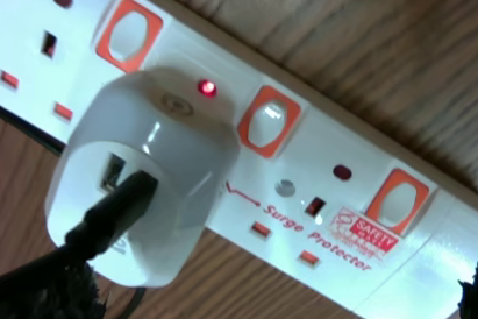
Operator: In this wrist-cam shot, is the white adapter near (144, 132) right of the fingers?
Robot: No.
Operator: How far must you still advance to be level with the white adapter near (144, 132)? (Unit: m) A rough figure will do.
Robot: 0.02 meters.
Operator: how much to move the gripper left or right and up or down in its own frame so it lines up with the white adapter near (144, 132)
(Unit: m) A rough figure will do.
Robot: 0.04 meters to the left, 0.03 meters up.
